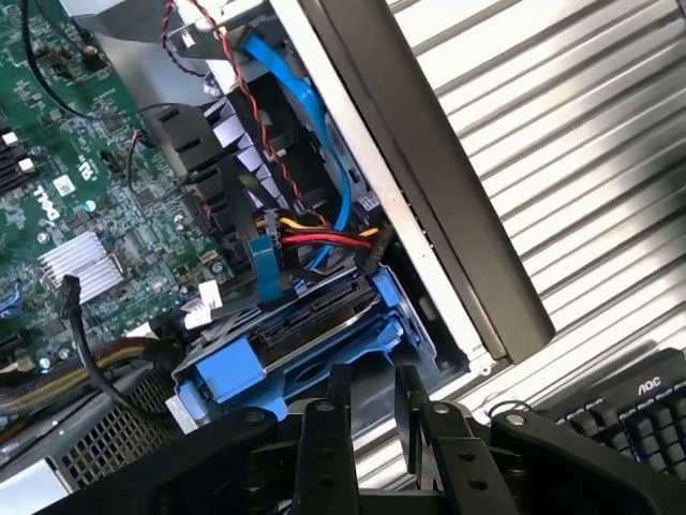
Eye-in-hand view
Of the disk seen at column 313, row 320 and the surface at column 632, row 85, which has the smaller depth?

The disk seen at column 313, row 320.

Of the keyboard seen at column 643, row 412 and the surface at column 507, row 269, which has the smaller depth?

The surface at column 507, row 269.

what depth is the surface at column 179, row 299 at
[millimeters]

329mm.

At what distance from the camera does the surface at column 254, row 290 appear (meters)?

0.268m.

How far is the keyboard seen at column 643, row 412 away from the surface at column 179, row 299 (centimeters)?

40.7cm.

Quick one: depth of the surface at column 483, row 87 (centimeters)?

36.8cm.

